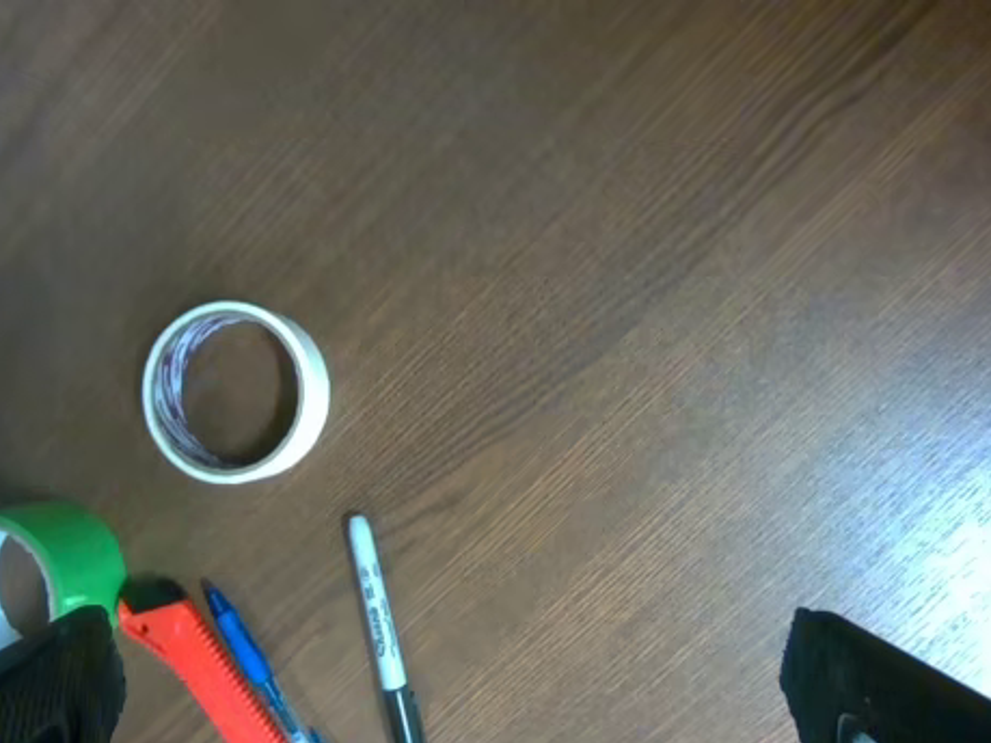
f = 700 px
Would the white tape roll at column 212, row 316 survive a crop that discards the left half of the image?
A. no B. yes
A
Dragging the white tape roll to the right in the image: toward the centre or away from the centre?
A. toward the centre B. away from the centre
A
